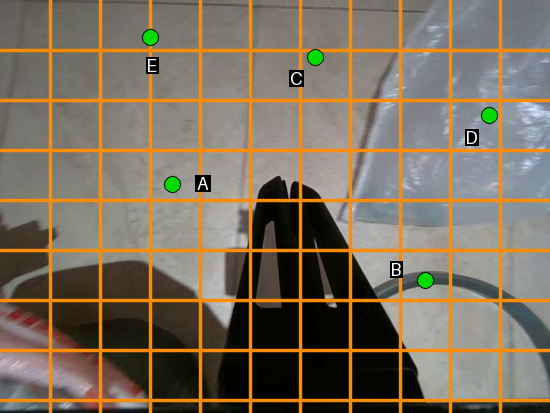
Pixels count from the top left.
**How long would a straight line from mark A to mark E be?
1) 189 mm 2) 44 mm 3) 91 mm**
1

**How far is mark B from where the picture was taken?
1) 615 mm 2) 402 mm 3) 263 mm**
2

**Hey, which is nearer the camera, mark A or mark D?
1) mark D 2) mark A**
1

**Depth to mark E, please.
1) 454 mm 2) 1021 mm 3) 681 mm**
1

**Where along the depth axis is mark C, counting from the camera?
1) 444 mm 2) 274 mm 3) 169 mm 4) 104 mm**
1

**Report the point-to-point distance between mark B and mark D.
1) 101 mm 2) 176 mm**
2

